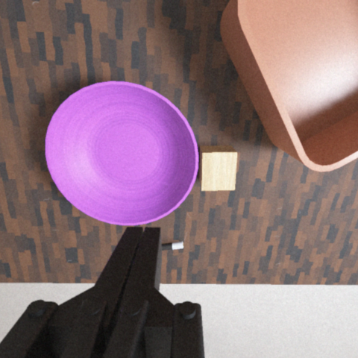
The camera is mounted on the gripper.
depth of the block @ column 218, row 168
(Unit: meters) 0.309 m
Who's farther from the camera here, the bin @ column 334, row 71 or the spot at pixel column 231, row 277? The spot at pixel column 231, row 277
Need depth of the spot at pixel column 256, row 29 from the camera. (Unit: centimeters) 28.0 cm
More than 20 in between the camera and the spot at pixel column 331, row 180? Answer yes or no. No
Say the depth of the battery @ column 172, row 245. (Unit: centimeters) 38.3 cm
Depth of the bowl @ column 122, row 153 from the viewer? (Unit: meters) 0.334 m
